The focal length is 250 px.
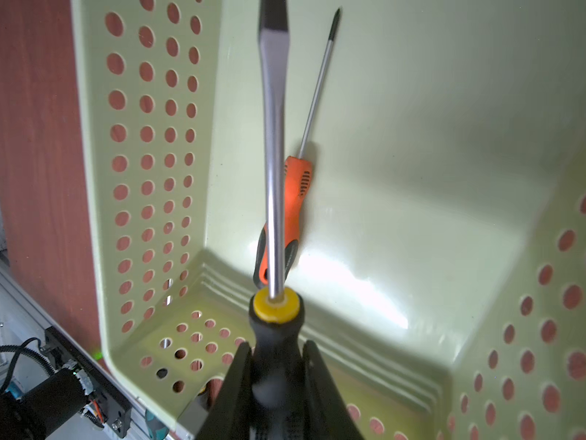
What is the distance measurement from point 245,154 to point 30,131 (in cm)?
30.1

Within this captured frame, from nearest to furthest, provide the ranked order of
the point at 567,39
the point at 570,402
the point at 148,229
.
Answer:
the point at 570,402
the point at 567,39
the point at 148,229

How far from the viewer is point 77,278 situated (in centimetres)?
31.6

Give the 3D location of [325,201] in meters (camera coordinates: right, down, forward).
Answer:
(0.020, -0.011, 0.157)

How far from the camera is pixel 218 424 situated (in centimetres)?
6.0

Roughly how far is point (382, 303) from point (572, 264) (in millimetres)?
87

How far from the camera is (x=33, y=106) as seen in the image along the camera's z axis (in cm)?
26.1

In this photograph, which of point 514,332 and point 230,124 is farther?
point 230,124

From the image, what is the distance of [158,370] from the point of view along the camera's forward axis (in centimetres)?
16.1

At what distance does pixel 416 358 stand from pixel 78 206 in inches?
14.17

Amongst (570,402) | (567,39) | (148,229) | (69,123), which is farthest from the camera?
(69,123)

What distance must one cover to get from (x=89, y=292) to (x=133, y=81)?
12.05 inches

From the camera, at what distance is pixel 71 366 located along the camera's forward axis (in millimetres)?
361

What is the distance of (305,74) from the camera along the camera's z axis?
0.14 metres

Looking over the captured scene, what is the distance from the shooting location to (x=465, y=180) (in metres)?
0.13

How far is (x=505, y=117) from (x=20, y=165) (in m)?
0.49

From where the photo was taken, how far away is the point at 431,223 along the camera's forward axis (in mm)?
138

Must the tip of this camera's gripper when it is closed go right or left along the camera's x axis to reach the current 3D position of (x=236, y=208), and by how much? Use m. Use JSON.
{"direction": "left", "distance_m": 0.040}

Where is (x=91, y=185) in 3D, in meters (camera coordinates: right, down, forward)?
(-0.103, -0.016, 0.121)

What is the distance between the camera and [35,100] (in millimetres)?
257

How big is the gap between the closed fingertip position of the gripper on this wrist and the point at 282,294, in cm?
3.5

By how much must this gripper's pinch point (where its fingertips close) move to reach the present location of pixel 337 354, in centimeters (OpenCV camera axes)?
(3.6, 4.1, 8.7)

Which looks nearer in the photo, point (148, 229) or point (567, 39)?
point (567, 39)

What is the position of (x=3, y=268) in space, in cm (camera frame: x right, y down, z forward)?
(-52.8, 8.3, 42.7)

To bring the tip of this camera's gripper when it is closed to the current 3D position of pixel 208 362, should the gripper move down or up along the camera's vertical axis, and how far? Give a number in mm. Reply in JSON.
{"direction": "down", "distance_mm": 44}

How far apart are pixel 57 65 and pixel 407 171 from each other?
32.9 cm

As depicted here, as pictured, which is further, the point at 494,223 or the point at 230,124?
the point at 230,124
